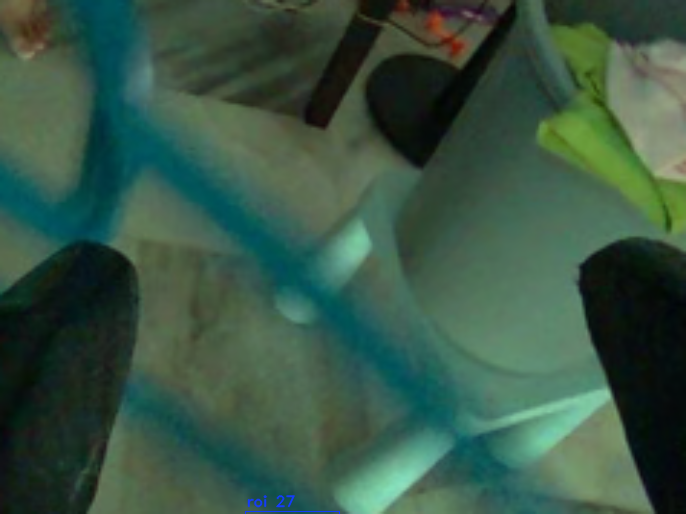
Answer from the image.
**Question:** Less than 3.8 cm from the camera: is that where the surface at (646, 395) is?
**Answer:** No.

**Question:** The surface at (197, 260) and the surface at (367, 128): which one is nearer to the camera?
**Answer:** surface at (197, 260)

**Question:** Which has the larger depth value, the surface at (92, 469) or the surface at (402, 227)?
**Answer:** surface at (402, 227)

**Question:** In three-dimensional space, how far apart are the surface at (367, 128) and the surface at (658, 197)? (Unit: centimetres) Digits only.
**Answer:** 80.1

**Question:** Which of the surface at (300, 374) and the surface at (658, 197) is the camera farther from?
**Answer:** surface at (300, 374)

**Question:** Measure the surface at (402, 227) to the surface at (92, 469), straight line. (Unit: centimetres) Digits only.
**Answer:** 64.4

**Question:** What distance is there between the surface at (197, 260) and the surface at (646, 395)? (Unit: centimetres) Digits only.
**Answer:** 89.7

